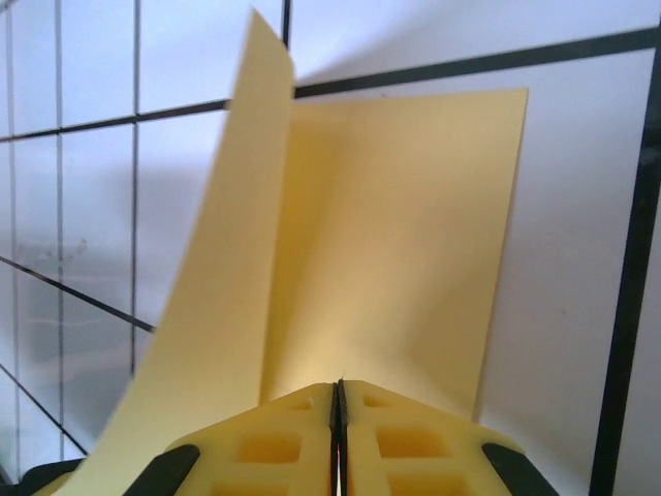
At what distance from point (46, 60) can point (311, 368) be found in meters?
0.275

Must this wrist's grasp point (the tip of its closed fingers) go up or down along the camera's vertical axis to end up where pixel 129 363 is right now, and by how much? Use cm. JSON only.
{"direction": "down", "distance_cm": 2.3}

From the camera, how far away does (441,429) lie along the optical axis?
0.068 m

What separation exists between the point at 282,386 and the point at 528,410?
0.079m

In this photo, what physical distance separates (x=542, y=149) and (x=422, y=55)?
39 millimetres

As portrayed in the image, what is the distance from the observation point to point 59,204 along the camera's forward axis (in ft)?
0.863

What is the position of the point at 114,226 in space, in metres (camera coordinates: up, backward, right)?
(0.014, -0.215, -0.115)

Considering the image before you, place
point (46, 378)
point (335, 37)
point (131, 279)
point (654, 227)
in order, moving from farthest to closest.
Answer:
1. point (46, 378)
2. point (131, 279)
3. point (335, 37)
4. point (654, 227)

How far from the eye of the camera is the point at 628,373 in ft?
0.263

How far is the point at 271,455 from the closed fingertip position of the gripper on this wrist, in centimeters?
2.4

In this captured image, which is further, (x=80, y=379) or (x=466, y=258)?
(x=80, y=379)

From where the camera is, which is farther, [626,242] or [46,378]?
[46,378]

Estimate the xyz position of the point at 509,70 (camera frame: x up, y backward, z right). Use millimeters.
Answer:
(41, -91, 40)

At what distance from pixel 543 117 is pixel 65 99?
0.892 feet

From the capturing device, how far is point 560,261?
86 millimetres

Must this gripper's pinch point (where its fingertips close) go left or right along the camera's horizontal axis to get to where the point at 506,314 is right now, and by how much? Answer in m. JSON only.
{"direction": "right", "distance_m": 0.039}

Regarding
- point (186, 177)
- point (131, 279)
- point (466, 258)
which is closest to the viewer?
point (466, 258)

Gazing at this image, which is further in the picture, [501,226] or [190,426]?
[190,426]

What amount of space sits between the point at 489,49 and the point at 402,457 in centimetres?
8.9

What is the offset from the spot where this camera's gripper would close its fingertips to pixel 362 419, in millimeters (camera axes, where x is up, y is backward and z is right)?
(5, 22, 4)

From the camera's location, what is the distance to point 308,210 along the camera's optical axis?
130mm

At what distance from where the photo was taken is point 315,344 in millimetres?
131

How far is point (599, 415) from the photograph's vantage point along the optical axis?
0.083 m

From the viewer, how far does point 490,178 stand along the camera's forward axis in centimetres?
9.5

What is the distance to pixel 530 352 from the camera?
0.298ft

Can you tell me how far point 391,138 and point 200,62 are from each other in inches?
3.80

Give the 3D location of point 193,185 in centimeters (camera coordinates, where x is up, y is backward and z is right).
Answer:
(2.8, -16.8, -5.6)
